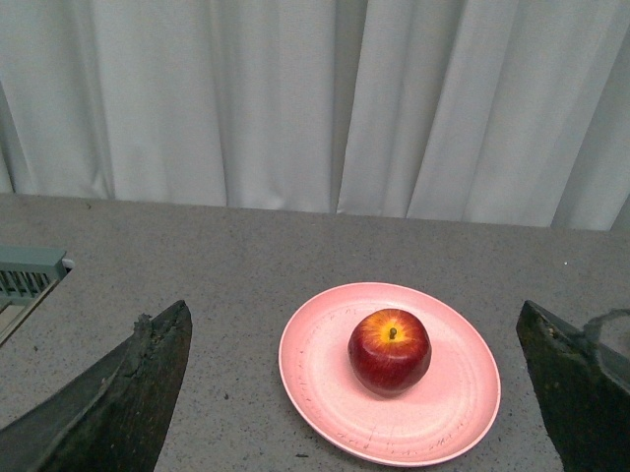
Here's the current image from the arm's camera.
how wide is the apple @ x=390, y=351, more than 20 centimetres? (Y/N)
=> N
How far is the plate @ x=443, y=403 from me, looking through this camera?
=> Estimated at 39.3 centimetres.
